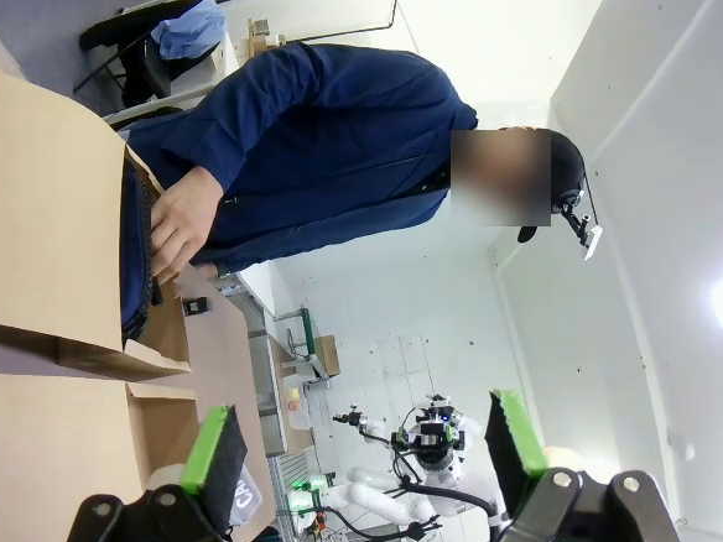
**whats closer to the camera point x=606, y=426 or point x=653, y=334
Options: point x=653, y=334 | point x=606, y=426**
point x=653, y=334

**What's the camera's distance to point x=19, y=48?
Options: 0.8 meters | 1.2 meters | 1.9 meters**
1.2 meters

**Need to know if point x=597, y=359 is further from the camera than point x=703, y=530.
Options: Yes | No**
Yes

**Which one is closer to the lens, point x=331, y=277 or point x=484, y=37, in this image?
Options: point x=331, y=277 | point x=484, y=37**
point x=484, y=37

